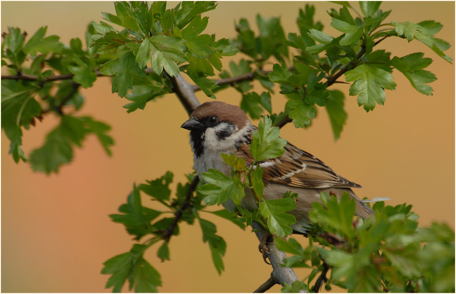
The sparrow at pixel x=277, y=171 and the spot at x=253, y=174 are 11 centimetres apart.
The spot at x=69, y=131 and the spot at x=146, y=23 are 14 centimetres apart.
The estimated depth of the sparrow at pixel x=277, y=171 from the camera is 37 centimetres.
Between the spot at x=253, y=174 and the spot at x=69, y=131, the one that lies farther from the camera is the spot at x=69, y=131.
Measured from the camera, the spot at x=146, y=23 is 29 centimetres away.
The spot at x=364, y=67 lies at roughly 30 centimetres from the camera.
